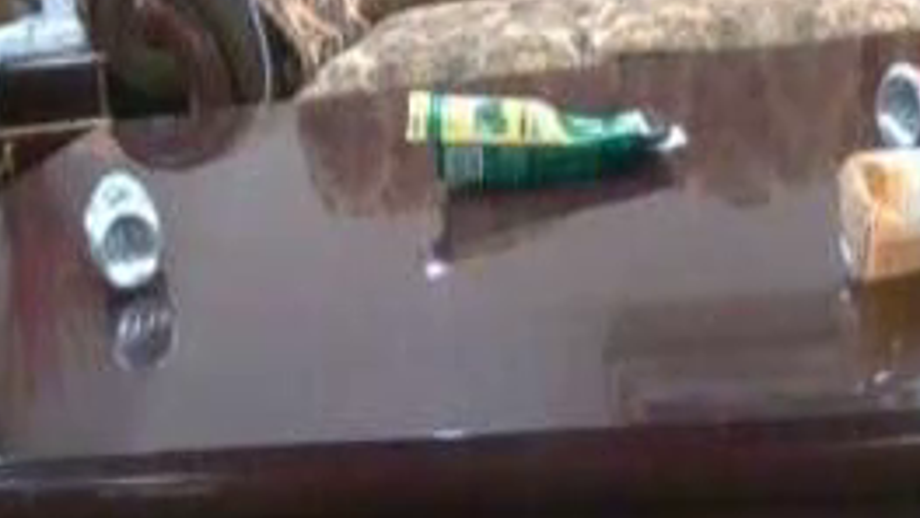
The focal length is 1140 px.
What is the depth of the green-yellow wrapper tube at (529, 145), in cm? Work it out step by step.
Physical size: about 23.4 cm
Endpoints: (409, 137), (653, 155)
Size in pixels = sqrt((653 - 409)^2 + (155 - 137)^2) = 245 px
Distance = focal length * physical size / size in pixels = 1140 * 23.4 / 245 = 108.9 cm
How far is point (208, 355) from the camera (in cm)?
86.3
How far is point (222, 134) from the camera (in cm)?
140.4
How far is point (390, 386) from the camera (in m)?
0.780
